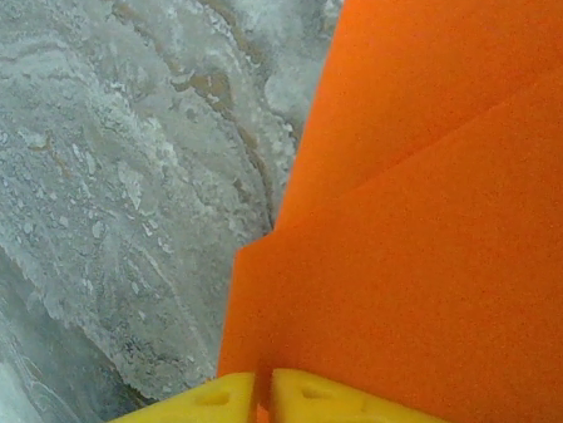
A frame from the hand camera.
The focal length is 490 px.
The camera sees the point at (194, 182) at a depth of 9.6 cm.
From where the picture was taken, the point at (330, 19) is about 7.1 cm away.
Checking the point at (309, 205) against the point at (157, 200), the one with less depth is the point at (309, 205).
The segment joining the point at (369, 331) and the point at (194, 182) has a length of 4.4 cm.
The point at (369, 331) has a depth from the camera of 7.5 cm.
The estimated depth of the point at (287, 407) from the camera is 7.5 cm.
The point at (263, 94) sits 8.1 cm from the camera.
